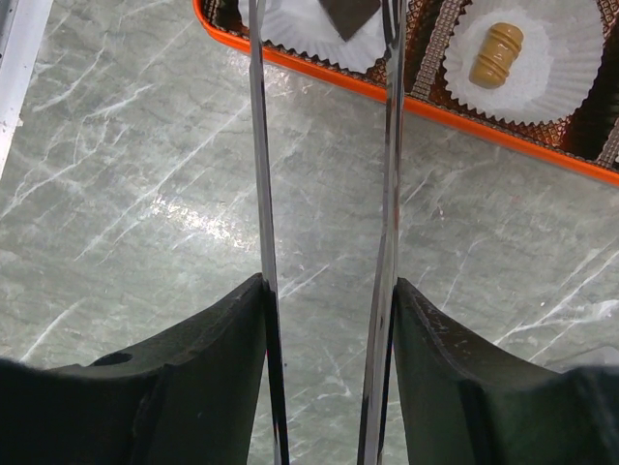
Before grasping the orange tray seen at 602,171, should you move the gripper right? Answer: Yes.
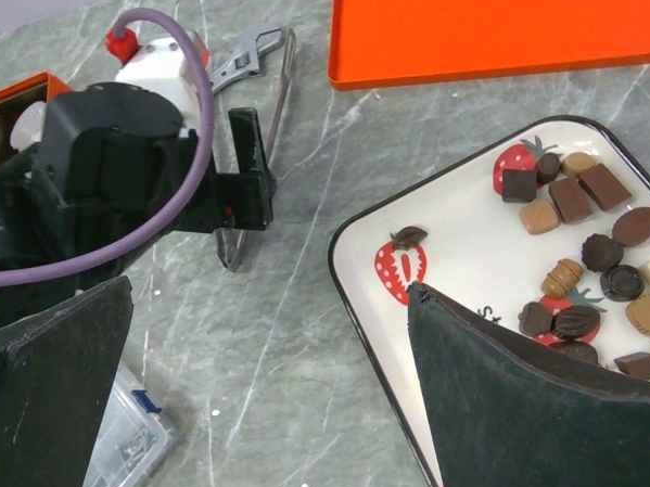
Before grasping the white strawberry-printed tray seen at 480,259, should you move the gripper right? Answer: Yes.
